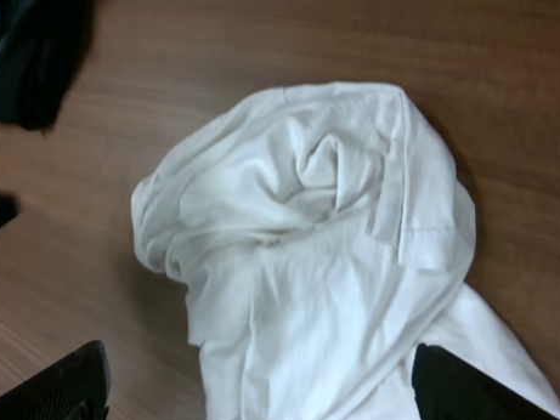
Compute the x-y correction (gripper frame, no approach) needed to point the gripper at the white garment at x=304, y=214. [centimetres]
right: 2.3 centimetres, then down: 4.1 centimetres
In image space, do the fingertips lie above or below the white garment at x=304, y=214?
below
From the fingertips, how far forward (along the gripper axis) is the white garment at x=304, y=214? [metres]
approx. 0.179 metres
